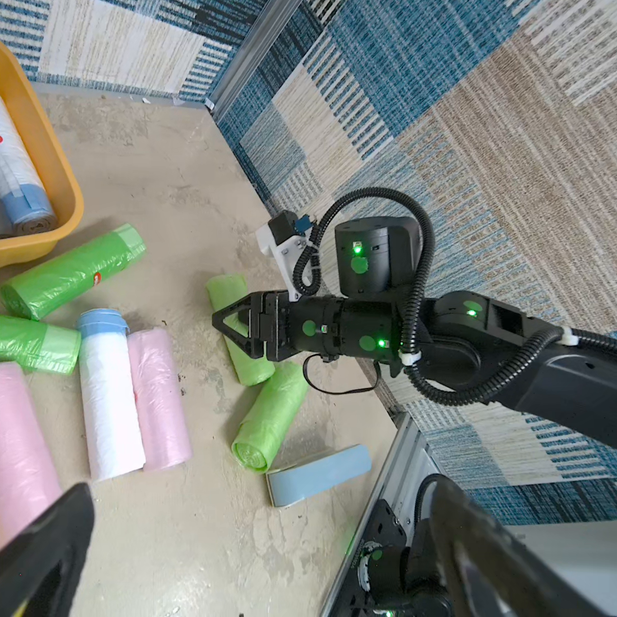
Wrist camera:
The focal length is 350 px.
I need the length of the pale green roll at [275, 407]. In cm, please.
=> ~13.5 cm
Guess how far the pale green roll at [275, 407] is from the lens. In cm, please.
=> ~41.9 cm
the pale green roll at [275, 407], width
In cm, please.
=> ~5.1 cm
